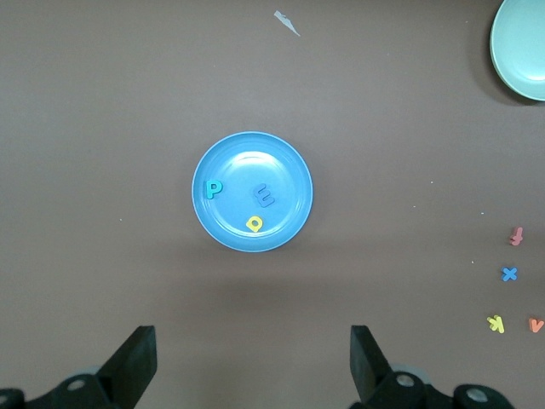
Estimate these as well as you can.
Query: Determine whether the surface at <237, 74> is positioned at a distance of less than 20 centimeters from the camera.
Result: no
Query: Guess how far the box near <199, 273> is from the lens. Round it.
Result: No box in view, so I can't say.
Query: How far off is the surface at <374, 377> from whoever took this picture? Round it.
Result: 11 centimeters
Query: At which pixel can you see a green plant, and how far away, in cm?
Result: No green plant in view, so I can't say.
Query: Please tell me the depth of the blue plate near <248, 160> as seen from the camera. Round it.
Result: 55 centimeters
